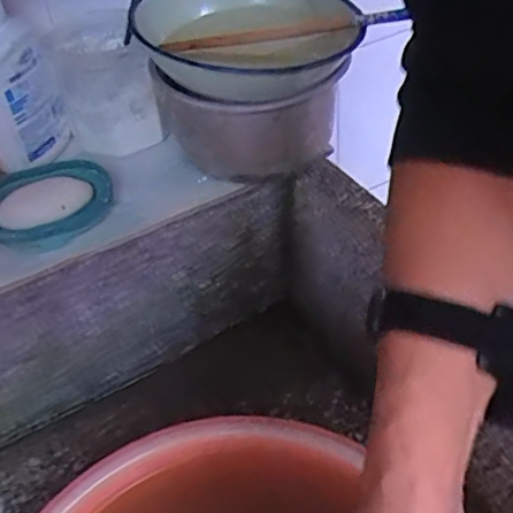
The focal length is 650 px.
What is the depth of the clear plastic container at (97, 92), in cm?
61.7
